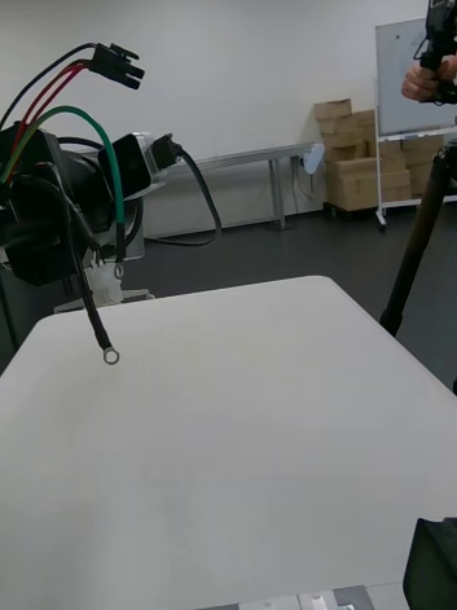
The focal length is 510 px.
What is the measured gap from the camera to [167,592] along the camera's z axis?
1.500 feet

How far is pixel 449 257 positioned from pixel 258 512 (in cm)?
355.0

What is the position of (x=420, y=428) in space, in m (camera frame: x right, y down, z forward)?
(0.235, 0.151, 0.650)

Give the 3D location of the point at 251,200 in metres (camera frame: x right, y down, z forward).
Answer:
(0.225, -1.039, 5.029)

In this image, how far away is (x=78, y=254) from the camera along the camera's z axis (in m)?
0.37

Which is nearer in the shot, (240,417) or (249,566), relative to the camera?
(249,566)

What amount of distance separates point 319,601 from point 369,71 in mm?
5280

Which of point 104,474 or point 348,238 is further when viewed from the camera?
point 348,238

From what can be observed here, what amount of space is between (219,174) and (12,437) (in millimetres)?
4448

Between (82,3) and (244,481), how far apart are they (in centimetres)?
492.6

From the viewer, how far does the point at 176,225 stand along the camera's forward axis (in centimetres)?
500.7

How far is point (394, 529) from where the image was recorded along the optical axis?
19.75 inches

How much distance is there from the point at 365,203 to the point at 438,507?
447.3 cm

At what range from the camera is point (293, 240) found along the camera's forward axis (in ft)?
14.79

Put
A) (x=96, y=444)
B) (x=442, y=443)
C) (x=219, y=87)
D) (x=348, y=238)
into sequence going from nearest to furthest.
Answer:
(x=442, y=443), (x=96, y=444), (x=348, y=238), (x=219, y=87)

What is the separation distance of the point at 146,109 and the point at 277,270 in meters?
2.13

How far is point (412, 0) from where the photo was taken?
469.0 centimetres

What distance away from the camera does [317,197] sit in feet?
16.65

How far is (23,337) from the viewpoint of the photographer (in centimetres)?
300.8

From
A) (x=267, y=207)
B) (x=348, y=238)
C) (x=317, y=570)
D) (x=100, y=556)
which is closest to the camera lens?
(x=317, y=570)

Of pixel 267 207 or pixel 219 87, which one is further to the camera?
pixel 267 207

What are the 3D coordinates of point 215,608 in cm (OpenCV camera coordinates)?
(-0.7, 16.3, 27.9)

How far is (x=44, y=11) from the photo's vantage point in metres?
4.33
